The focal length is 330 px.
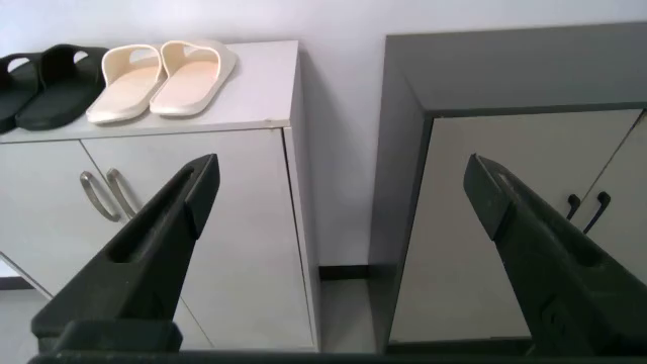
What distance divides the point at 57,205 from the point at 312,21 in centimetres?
57.8

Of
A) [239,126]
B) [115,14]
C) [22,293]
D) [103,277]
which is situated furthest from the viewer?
[22,293]

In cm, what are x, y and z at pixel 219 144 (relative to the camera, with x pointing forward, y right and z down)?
(47.8, -14.6, -5.4)

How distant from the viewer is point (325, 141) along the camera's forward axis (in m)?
0.839

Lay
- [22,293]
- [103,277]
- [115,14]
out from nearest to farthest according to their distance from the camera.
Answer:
1. [103,277]
2. [115,14]
3. [22,293]

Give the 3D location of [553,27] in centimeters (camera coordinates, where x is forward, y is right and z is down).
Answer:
(68.2, 48.8, -32.2)

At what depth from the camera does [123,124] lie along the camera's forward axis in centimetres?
46.3

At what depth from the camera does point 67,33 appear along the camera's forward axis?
0.658m

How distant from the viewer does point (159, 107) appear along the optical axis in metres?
0.461

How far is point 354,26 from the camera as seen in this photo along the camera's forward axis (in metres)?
0.660

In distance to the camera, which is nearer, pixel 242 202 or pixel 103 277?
pixel 103 277

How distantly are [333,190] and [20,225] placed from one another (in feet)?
2.259

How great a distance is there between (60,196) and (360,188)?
683 mm

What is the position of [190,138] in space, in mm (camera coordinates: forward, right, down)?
(472, -186, -62)

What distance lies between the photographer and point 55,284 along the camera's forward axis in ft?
2.572

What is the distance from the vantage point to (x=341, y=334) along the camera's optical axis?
1.022 metres

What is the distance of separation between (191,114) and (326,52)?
34.6 cm

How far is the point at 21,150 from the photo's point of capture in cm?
48.1

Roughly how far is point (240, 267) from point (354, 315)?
49.4 centimetres

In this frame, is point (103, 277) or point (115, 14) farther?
point (115, 14)

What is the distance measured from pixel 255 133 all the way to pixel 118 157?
0.710ft

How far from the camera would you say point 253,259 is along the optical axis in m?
0.706

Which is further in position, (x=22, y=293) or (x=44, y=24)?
(x=22, y=293)
